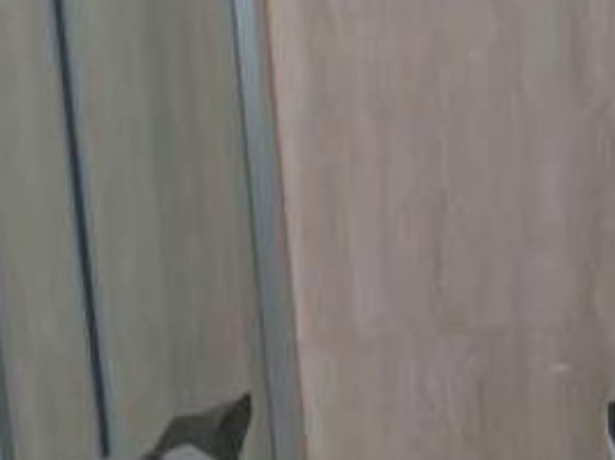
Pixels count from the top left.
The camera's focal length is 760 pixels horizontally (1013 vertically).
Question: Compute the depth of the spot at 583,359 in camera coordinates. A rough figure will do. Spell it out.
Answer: Eight hundred sixty-six millimetres

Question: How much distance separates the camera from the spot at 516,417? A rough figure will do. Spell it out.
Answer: Eight hundred eighty-six millimetres

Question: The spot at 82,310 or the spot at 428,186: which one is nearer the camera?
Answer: The spot at 82,310

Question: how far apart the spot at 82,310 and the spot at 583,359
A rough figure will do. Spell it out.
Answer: Five hundred seventy-four millimetres

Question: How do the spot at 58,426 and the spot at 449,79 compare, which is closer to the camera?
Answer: The spot at 58,426

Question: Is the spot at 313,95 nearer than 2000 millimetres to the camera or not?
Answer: Yes

